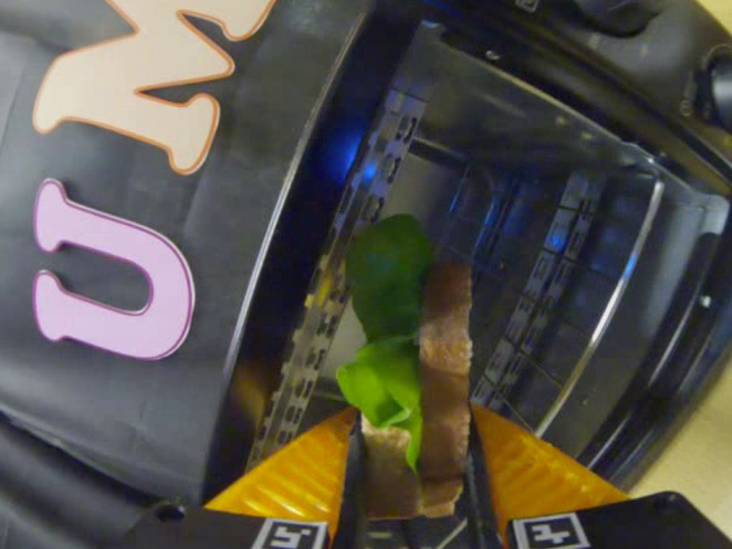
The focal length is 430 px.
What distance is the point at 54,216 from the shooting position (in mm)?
557

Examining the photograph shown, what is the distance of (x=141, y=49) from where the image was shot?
479 millimetres

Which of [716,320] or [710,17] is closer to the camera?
[710,17]

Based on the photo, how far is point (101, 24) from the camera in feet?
1.475

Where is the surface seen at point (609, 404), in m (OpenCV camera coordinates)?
(0.111, 0.073, 0.169)

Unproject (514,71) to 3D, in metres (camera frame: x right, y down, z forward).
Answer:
(0.044, -0.071, 0.112)

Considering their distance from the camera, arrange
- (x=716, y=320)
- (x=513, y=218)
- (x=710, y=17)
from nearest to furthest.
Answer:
(x=710, y=17) → (x=716, y=320) → (x=513, y=218)

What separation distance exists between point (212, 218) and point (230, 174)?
0.262ft

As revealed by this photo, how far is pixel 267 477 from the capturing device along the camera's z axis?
0.094m

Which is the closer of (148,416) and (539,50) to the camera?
(539,50)

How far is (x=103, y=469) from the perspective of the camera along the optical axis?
0.657 m

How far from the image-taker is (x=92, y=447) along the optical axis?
73.8 cm

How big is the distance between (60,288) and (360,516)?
75.0cm

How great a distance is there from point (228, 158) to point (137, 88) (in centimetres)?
19.2

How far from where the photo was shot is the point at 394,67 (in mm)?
100

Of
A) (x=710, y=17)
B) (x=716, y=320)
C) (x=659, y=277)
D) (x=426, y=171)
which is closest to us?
(x=710, y=17)

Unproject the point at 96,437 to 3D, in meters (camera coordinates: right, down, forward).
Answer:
(-0.593, 0.412, 0.724)

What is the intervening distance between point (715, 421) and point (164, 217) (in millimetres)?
668

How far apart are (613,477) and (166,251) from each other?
63.4 centimetres

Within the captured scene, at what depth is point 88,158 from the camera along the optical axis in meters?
0.533

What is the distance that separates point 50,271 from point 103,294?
0.394 feet

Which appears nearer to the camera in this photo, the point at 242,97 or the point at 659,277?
the point at 659,277

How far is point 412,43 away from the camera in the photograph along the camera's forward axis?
10.0cm
